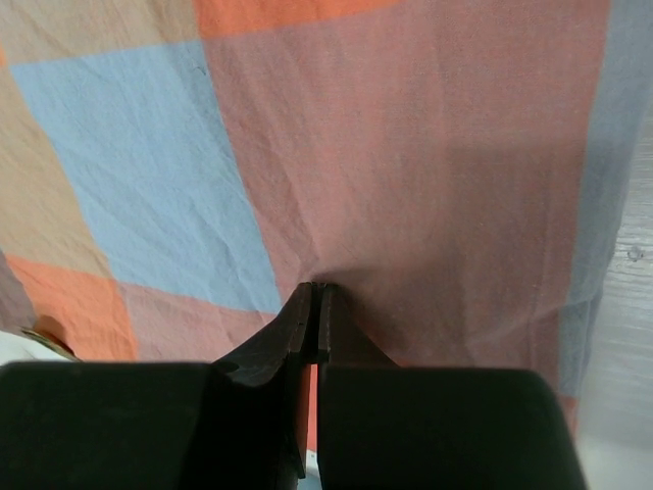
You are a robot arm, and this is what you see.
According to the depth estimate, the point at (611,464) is 13 cm from the camera.
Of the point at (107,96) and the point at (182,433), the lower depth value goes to the point at (182,433).
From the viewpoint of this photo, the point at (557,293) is 11 cm away.
